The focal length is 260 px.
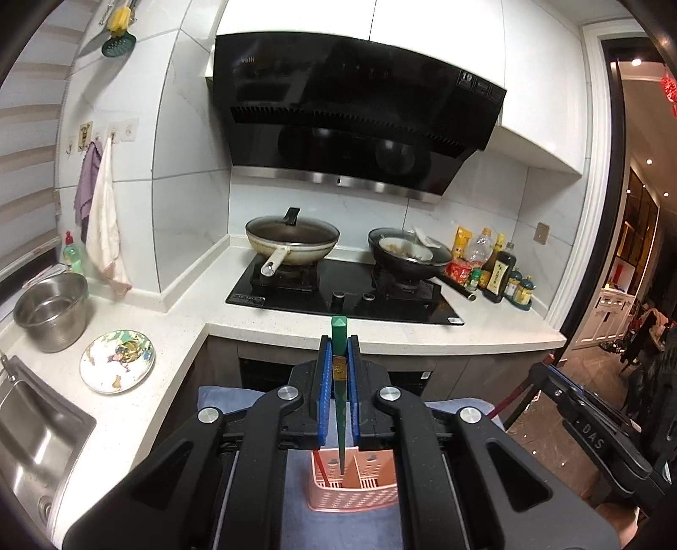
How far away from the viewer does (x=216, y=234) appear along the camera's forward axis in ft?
3.199

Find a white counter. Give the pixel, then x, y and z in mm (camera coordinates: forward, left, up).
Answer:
[422,334], at (722, -245, -174)

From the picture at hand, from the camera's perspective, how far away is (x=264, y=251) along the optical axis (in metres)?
0.767

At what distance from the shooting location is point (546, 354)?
789 mm

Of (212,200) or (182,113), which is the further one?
(212,200)

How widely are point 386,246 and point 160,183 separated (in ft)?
2.585

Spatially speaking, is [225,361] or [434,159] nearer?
[225,361]

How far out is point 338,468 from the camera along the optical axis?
312 mm

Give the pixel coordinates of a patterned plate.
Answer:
(117, 359)

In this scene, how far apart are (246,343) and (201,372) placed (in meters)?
0.161

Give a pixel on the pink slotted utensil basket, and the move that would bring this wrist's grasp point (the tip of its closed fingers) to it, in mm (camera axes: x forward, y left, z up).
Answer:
[355, 495], offset (118, -22, -254)

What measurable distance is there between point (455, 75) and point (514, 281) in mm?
925

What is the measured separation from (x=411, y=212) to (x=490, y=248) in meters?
0.433

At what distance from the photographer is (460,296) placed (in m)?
1.000

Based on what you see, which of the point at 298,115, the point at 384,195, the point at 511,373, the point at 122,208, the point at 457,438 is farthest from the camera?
the point at 384,195

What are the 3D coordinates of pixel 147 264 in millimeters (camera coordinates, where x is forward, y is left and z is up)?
(546, 503, 26)

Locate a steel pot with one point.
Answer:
(50, 308)

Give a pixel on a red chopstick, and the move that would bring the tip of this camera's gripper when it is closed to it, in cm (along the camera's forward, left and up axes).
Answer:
(323,471), offset (15.5, 2.2, -23.8)

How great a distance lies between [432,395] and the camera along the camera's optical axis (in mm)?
806

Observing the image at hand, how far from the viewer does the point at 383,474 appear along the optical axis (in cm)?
32.3

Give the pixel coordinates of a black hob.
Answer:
[343,292]

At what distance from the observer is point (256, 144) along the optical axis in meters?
0.852

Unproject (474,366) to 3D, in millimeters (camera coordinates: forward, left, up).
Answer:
(757, -456, -311)
